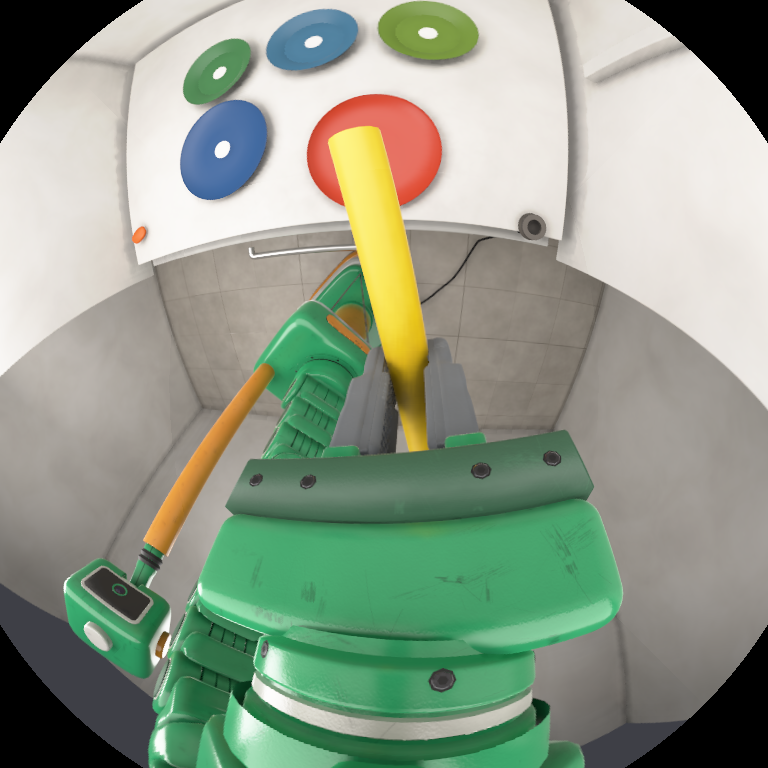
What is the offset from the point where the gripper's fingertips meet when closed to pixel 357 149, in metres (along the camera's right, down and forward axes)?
(-0.025, -0.076, -0.077)

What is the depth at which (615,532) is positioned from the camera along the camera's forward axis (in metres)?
0.95

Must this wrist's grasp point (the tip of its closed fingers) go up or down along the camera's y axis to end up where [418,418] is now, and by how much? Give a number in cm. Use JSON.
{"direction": "down", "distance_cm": 3.0}

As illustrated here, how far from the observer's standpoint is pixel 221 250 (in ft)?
4.34

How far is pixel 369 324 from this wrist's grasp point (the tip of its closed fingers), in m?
1.04

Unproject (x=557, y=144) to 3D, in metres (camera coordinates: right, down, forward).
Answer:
(0.452, -0.624, 0.410)

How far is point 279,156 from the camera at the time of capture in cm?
50.7

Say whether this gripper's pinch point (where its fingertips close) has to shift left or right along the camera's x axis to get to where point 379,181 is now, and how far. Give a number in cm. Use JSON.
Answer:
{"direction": "left", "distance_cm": 1.7}

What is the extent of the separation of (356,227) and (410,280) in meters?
0.03

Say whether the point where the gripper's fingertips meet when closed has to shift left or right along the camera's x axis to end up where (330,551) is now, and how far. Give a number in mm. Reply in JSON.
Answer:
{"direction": "left", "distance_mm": 26}

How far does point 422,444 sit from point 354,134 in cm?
15.8

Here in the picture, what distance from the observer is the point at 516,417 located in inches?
72.67

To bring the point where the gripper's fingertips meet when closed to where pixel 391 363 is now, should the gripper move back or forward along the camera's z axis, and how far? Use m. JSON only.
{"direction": "back", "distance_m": 0.021}

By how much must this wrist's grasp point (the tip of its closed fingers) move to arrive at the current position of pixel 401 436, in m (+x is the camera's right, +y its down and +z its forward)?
(0.107, 0.379, 1.738)

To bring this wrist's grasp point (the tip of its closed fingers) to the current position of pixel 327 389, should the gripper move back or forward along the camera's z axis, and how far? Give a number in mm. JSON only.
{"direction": "forward", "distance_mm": 495}

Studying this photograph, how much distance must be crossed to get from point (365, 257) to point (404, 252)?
0.02 m

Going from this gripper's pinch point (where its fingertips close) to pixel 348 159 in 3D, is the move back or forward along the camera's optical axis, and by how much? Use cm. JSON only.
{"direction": "back", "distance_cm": 7.5}

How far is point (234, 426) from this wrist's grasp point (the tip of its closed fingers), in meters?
0.53

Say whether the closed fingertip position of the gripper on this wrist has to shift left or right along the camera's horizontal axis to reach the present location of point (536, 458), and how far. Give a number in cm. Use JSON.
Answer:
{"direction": "right", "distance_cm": 2.0}

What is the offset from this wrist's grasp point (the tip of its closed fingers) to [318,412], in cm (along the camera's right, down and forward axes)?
(-15.7, 7.3, 42.7)
